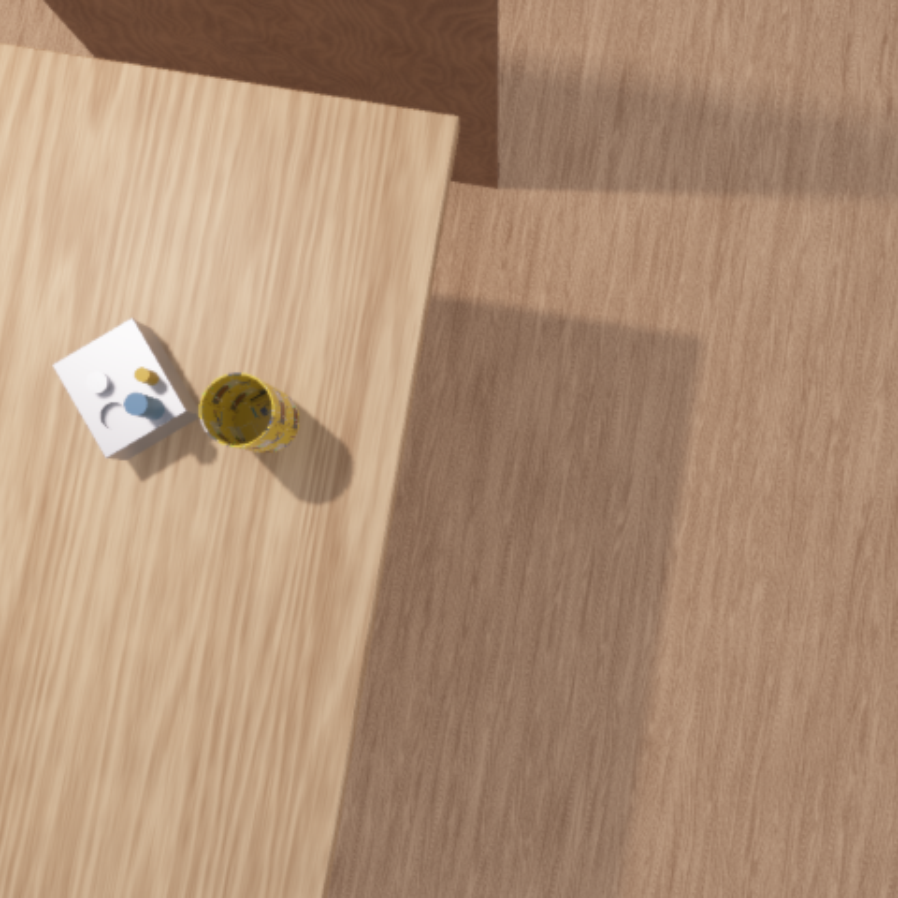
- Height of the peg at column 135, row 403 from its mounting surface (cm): 4.2
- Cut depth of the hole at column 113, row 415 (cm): 0.8
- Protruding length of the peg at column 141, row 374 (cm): 2.3
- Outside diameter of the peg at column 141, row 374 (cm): 1.5
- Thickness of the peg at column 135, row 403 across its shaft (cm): 2.2
